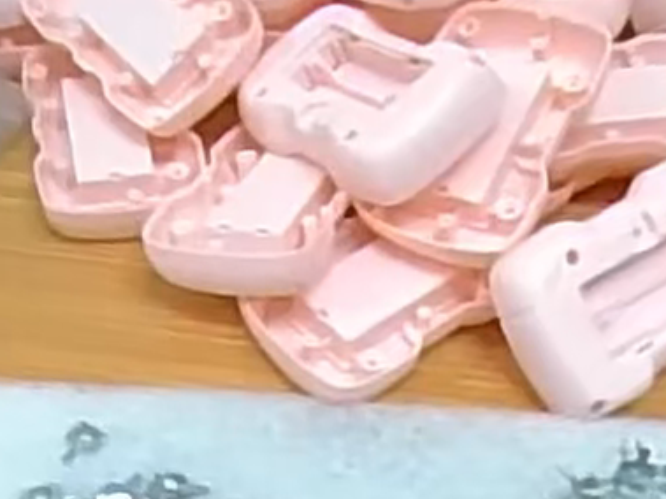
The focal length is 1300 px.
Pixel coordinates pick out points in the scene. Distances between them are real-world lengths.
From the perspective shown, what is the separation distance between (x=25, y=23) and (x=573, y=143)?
0.20 meters

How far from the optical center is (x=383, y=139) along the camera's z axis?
1.248ft

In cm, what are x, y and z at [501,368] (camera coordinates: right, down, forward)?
(5.0, 3.5, 38.8)

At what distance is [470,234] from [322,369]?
0.06 meters

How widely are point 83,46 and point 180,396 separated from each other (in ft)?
0.46

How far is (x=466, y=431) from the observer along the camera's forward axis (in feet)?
1.20

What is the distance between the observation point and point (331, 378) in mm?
376

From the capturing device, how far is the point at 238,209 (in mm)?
396

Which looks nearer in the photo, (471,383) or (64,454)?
(64,454)

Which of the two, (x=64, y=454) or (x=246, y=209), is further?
(x=246, y=209)

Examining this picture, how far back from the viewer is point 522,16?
0.43 m

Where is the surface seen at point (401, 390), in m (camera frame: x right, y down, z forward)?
(0.020, 0.041, 0.379)

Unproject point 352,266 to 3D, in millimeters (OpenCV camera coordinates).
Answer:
(6, 5, 399)

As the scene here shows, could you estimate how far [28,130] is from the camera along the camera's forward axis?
442 millimetres

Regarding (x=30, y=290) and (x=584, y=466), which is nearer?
(x=584, y=466)

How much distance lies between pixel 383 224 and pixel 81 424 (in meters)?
0.11

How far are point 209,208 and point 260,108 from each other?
41 millimetres

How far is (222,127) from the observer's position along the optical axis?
1.439 ft

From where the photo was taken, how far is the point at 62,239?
41.3cm

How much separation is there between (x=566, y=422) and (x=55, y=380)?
0.15 metres

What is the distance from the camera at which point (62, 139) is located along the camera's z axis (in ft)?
1.45
